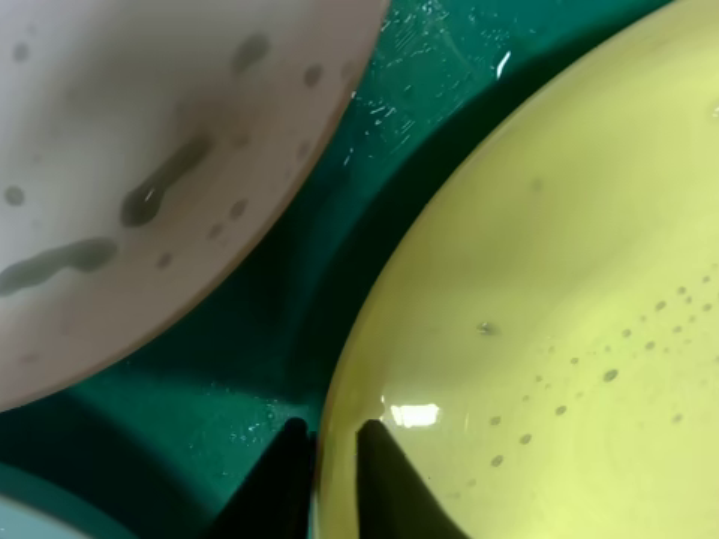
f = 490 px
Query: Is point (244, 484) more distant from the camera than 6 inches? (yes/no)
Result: no
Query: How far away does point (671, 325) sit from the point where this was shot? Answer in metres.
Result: 0.11 metres
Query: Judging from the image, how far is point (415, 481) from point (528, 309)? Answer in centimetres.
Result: 5 centimetres
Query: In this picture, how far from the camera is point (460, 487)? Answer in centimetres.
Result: 12 centimetres
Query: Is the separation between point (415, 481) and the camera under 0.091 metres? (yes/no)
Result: yes
